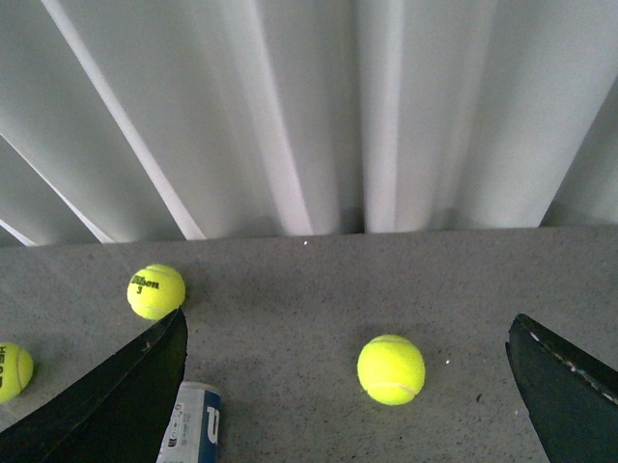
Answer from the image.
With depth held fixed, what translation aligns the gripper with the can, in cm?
11.7 centimeters to the left, 26.5 centimeters down
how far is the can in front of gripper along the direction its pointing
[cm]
13.8 centimeters
